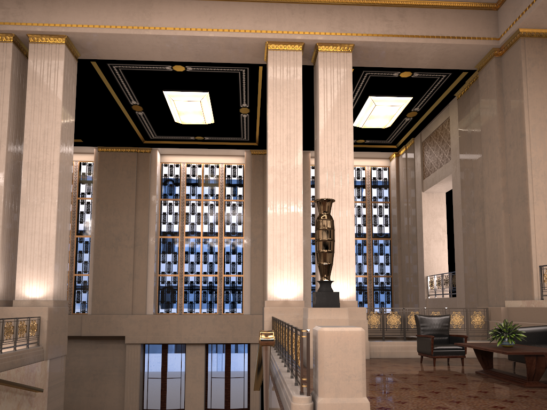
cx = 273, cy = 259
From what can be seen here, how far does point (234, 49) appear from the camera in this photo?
990cm

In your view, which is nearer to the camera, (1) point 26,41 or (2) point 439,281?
(1) point 26,41

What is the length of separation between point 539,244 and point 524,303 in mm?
1159

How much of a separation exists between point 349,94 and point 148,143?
856cm

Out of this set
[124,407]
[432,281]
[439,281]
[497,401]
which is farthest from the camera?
[124,407]

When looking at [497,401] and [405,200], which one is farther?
[405,200]

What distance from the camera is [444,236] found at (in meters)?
14.3

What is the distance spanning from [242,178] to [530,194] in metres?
10.1

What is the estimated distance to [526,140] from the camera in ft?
29.4

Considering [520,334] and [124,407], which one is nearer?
[520,334]

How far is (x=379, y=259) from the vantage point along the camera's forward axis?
16798 millimetres

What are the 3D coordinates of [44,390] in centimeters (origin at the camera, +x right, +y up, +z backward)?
(-412, -237, -846)

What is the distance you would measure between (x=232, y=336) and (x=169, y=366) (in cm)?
239

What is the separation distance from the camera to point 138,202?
15.9m

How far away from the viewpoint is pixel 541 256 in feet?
28.7

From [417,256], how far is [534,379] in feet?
30.2

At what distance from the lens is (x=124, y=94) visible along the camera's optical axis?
1237cm

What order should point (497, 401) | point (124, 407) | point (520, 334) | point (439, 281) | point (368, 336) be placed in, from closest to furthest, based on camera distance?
point (497, 401)
point (520, 334)
point (368, 336)
point (439, 281)
point (124, 407)

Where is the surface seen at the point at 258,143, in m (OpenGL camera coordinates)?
(-0.51, 3.90, -15.85)

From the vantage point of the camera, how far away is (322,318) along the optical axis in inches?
296

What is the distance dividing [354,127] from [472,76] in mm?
4224

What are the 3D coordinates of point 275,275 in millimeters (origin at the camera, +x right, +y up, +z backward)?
(36, -326, -9158)

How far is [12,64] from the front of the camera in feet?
30.7
